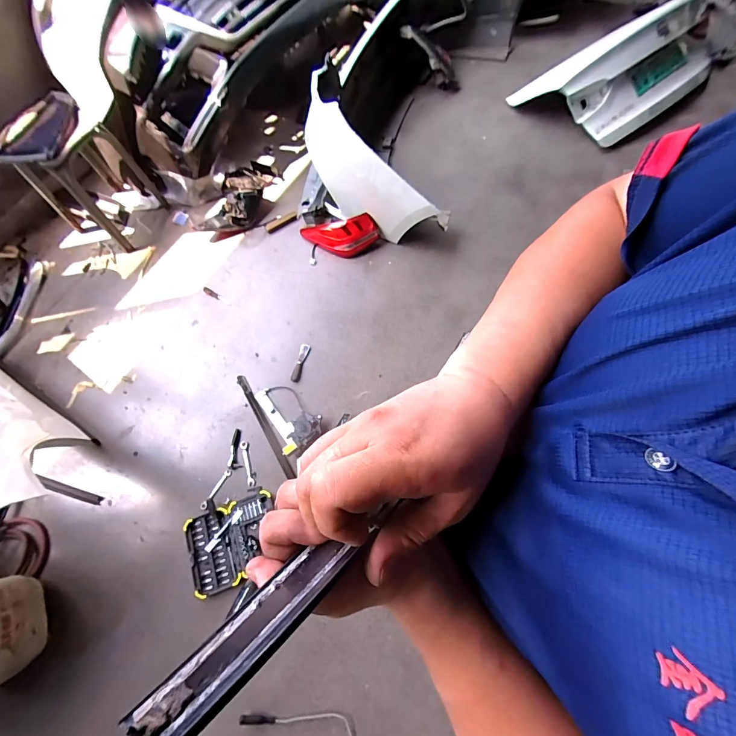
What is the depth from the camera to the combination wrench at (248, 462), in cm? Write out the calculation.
Opposite edges: (244, 441), (253, 489)
Actual size across the line of sight ≈ 18.9 cm
Size in pixels = √((253 − 244)² + (489 − 441)²) = 49 px
Focal length ≈ 350 px
Depth = focal length × actual size ÷ size in pixels = 350 × 18.9 ÷ 49 = 135.0 cm
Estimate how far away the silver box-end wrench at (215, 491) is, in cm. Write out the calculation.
Opposite edges: (232, 468), (203, 510)
Actual size across the line of sight ≈ 19.0 cm
Size in pixels = √((232 − 203)² + (510 − 468)²) = 51 px
Depth = focal length × actual size ÷ size in pixels = 350 × 19.0 ÷ 51 = 130.4 cm
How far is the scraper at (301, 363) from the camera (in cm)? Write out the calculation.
Opposite edges: (306, 343), (294, 382)
Actual size across the line of sight ≈ 17.2 cm
Size in pixels = √((306 − 294)² + (382 − 343)²) = 41 px
Depth = focal length × actual size ÷ size in pixels = 350 × 17.2 ÷ 41 = 146.8 cm
